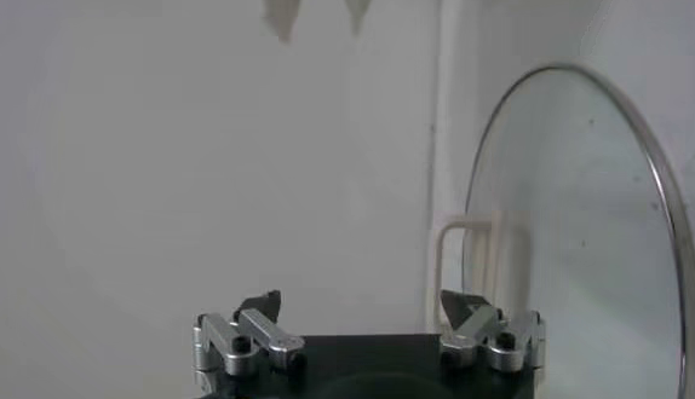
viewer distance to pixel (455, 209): 0.495m
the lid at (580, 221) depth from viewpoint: 0.237m
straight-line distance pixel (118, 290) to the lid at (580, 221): 0.698m
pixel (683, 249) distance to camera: 0.166m
